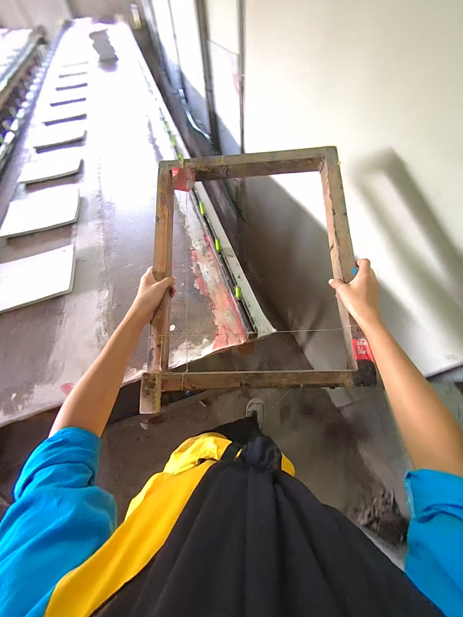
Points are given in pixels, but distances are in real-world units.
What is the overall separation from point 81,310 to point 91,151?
3.425 ft

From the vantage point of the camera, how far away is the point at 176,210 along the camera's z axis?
0.819 metres

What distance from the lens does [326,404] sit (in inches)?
47.70

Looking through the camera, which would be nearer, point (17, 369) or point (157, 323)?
point (157, 323)

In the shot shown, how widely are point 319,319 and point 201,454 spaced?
89.5 cm

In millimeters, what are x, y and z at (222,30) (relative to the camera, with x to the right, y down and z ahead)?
(-49, -1458, 1140)

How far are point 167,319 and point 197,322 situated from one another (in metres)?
0.151

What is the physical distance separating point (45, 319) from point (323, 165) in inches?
32.41

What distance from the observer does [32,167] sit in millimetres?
1053

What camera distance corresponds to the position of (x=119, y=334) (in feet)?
1.163

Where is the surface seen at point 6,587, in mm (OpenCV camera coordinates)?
(-148, 184, 140)

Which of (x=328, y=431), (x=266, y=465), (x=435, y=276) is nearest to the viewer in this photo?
(x=266, y=465)

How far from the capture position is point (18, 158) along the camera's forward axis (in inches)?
44.58

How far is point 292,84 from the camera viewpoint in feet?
2.583

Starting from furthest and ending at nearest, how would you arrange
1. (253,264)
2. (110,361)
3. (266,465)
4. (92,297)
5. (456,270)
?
(253,264) > (92,297) > (456,270) > (266,465) > (110,361)

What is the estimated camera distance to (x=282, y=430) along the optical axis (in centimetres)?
115.7

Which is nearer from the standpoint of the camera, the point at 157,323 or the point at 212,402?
the point at 157,323

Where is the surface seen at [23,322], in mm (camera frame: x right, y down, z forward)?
(-587, 40, 606)

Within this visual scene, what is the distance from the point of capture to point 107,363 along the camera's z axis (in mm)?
338

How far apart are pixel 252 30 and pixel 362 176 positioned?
0.703m

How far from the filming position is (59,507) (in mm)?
195

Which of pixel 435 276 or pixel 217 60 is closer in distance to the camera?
pixel 435 276

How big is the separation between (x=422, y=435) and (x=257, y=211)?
1.300 metres
